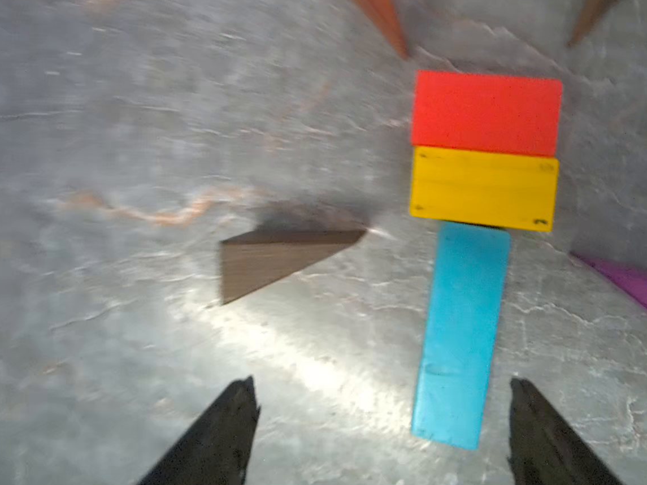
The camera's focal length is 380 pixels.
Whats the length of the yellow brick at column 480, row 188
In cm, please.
6cm.
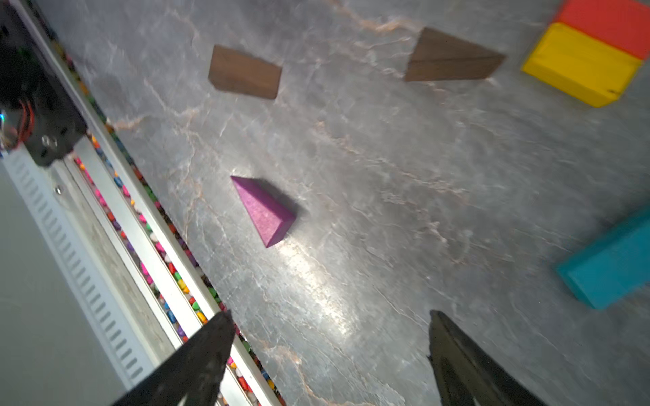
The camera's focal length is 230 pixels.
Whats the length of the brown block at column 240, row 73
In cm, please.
6cm.
